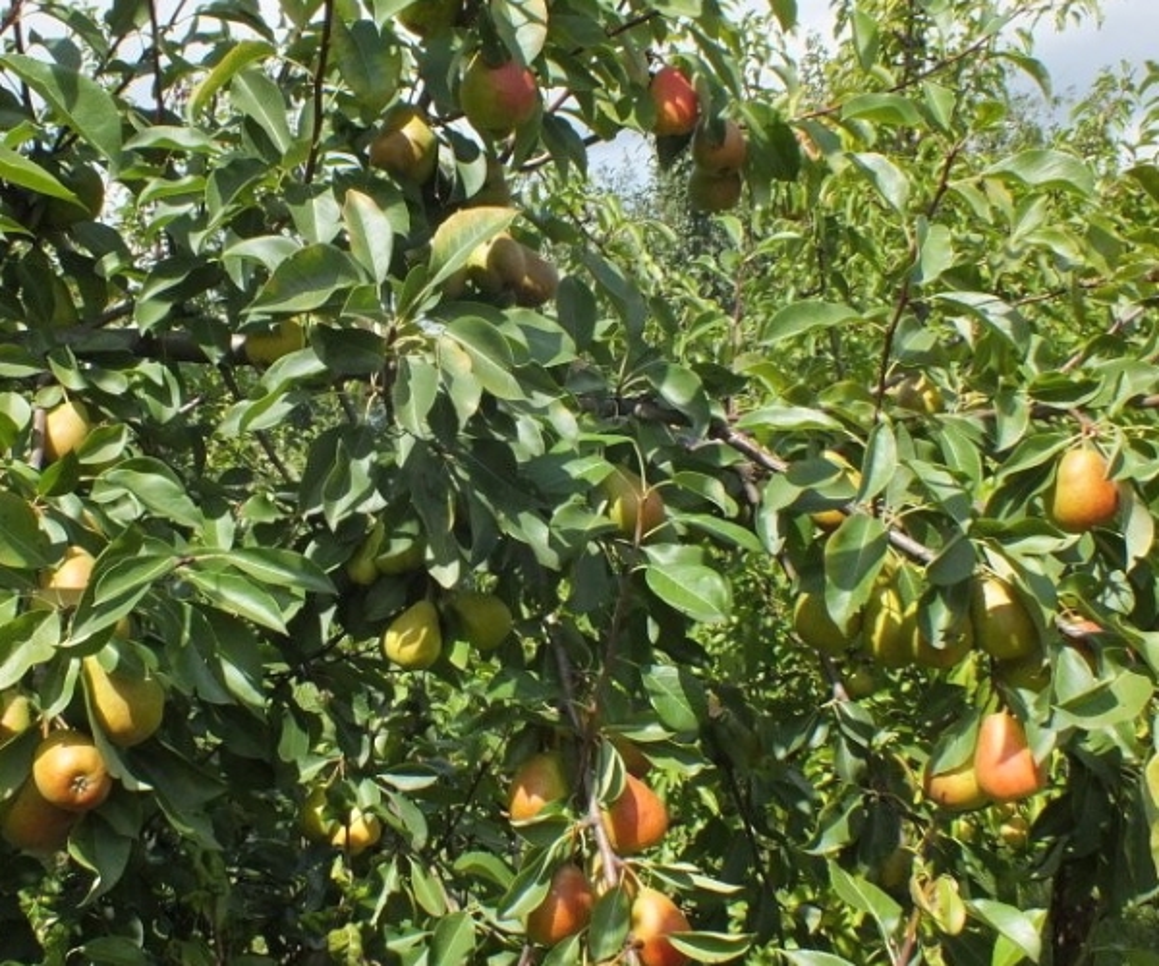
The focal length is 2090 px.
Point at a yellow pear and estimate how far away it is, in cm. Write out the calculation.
Position in the image: (124, 704)
Edges: (84, 661), (151, 735)
Span in the image = √((151 - 84)² + (735 - 661)²) = 100 px
Physical span ≈ 8.0 cm
Distance from the camera = focal length × physical span / span in the image = 2090 × 8.0 / 100 = 167.2 cm
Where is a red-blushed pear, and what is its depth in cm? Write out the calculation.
Position in the image: (1005, 760)
Edges: (991, 715), (1018, 798)
Span in the image = √((1018 - 991)² + (798 - 715)²) = 87 px
Physical span ≈ 7.8 cm
Distance from the camera = focal length × physical span / span in the image = 2090 × 7.8 / 87 = 187.4 cm
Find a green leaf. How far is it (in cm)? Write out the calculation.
Position in the image: (308, 281)
Edges: (248, 310), (352, 261)
Span in the image = √((352 - 248)² + (310 - 261)²) = 115 px
Physical span ≈ 9.3 cm
Distance from the camera = focal length × physical span / span in the image = 2090 × 9.3 / 115 = 169.0 cm
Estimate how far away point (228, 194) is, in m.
1.900
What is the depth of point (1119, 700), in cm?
172.7
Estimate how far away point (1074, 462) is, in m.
1.956
